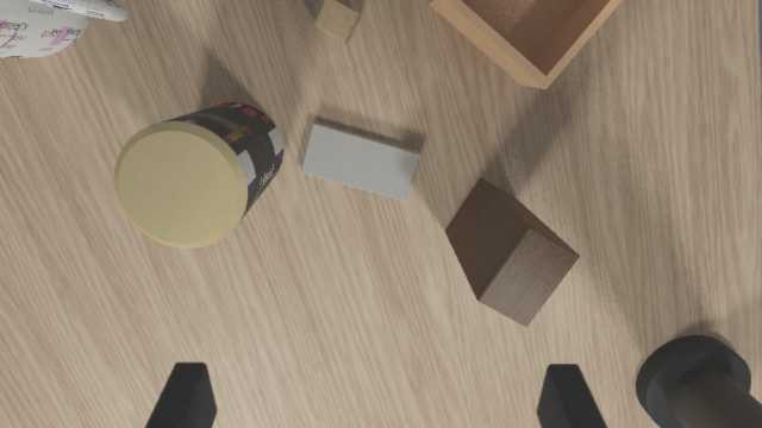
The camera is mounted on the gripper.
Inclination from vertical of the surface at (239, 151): 1°
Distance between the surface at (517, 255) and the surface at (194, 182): 0.17 m
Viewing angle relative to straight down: 17°
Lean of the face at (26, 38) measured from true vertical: 1°
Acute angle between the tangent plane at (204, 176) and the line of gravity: 90°
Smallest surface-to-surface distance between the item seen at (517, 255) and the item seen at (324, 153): 0.04 m
